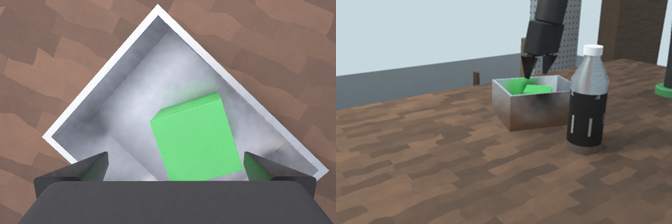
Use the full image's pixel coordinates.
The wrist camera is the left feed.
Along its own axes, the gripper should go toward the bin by 2.1 centimeters left and 2.6 centimeters up.
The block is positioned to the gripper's right.
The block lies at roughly 19.9 centimeters from the camera.
